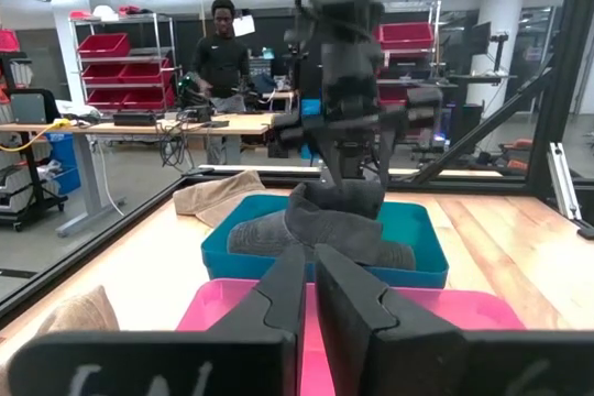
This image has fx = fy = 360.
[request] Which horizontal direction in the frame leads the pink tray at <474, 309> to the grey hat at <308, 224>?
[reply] left
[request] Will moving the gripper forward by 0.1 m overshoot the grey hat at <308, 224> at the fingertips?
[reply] no
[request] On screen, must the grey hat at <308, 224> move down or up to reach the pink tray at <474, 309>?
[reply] down
